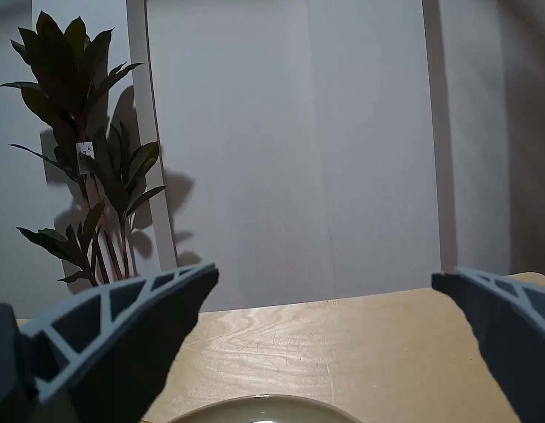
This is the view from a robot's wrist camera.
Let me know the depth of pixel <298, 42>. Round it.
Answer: 5 ft.
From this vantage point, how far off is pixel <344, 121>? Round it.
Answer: 5 ft.
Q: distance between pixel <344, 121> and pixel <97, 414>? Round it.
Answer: 5 ft.
